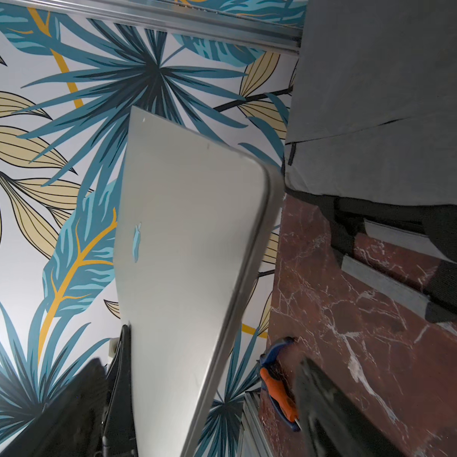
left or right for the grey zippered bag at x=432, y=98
right
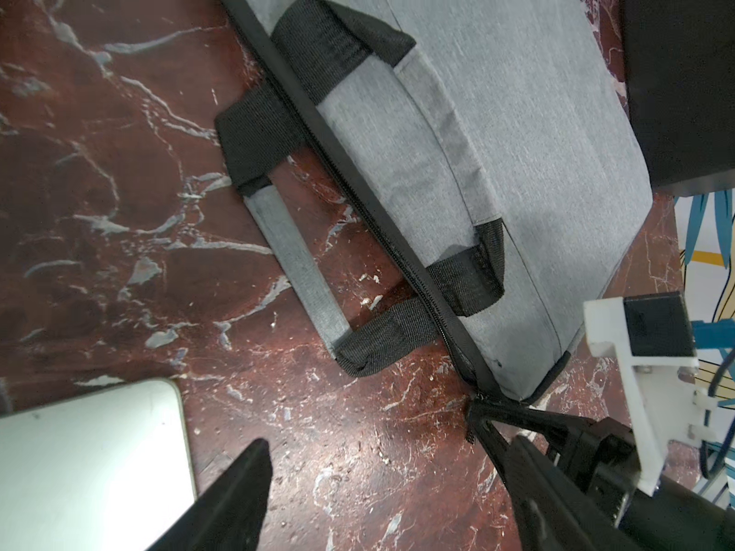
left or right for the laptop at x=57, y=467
left
